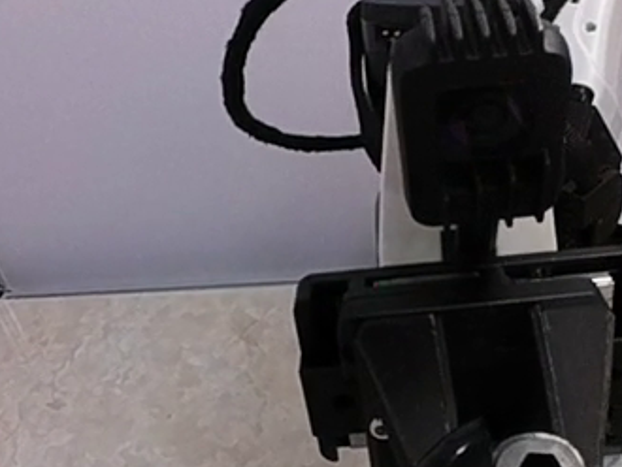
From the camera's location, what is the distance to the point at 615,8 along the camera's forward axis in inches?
11.72

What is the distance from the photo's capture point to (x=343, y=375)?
17.2 cm

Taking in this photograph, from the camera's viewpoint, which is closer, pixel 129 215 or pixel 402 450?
pixel 402 450

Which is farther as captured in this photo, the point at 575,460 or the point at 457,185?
the point at 457,185

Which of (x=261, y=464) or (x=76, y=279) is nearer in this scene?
(x=261, y=464)

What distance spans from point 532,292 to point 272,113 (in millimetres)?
557

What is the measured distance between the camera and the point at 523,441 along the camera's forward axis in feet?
0.373

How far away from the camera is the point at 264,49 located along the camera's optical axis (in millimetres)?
653

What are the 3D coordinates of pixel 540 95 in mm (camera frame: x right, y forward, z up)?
(45, 124, 28)

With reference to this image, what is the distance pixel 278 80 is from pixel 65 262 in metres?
0.395

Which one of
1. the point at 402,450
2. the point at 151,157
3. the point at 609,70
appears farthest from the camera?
the point at 151,157

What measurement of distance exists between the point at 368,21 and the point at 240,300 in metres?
0.498

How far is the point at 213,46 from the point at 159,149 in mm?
142

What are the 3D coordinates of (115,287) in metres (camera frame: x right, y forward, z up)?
(-0.260, 0.859, -0.069)

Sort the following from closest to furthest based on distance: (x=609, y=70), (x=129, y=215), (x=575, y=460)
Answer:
1. (x=575, y=460)
2. (x=609, y=70)
3. (x=129, y=215)

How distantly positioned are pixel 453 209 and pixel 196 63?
1.877 ft

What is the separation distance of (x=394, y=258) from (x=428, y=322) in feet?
0.114

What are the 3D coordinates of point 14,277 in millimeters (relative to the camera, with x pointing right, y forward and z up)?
(-422, 883, -58)

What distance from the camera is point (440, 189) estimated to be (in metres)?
0.141

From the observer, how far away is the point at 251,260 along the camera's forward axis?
79.4 centimetres

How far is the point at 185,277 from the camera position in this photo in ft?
2.712

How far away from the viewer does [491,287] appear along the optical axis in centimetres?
16.5

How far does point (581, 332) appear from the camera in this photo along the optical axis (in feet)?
0.483
